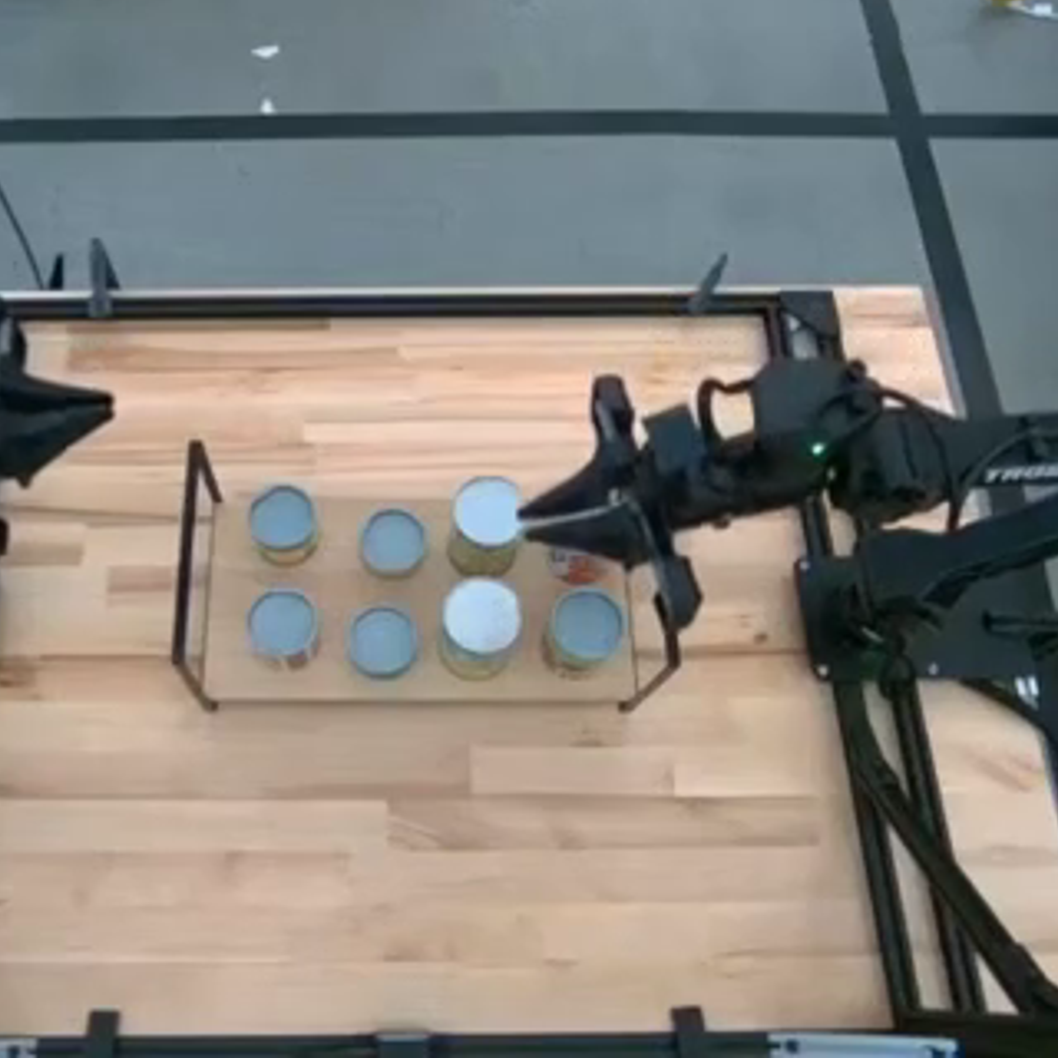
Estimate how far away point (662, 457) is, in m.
0.663
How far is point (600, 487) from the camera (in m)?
0.744
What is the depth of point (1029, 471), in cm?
69.9
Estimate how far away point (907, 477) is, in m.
0.696
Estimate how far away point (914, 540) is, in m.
0.902
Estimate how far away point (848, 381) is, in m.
0.649
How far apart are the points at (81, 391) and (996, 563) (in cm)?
73.0
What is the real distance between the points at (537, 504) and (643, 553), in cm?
7.9
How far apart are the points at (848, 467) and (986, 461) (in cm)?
10.0
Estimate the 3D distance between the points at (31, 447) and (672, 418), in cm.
41.9
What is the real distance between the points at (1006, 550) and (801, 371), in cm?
32.6
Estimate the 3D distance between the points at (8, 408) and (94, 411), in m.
0.068
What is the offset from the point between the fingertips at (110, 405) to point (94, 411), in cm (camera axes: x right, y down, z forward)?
-0.9, 0.5, -0.9
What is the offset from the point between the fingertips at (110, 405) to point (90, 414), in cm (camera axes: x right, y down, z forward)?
-1.0, 0.7, -1.0
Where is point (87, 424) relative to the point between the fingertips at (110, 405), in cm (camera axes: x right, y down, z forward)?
-1.4, 1.3, -0.6
